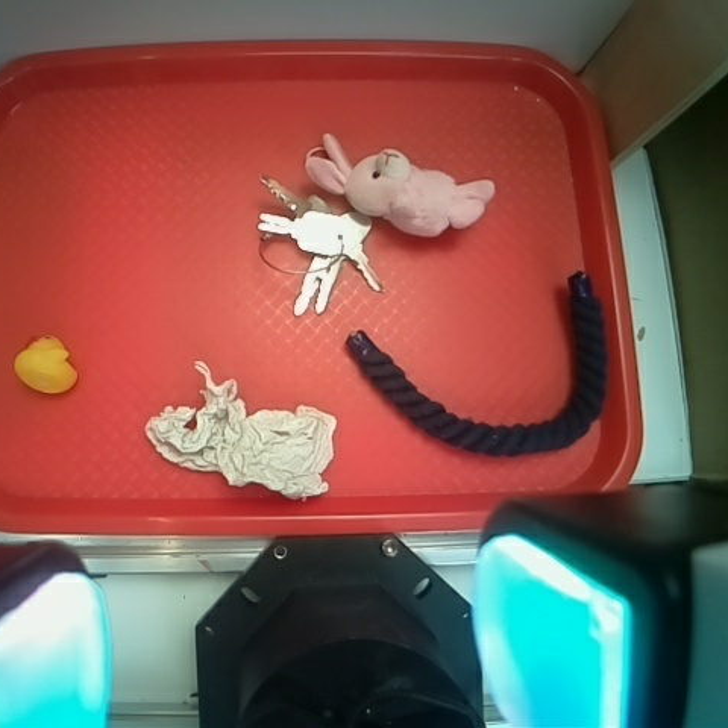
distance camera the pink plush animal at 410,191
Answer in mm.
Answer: About 266 mm from the camera.
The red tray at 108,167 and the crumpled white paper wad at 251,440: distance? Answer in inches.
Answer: 7.4 in
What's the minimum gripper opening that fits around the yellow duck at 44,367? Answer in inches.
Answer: roughly 1.1 in
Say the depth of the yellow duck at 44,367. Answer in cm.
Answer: It's roughly 27.1 cm from the lens.
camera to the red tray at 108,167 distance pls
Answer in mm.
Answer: It's 301 mm away.
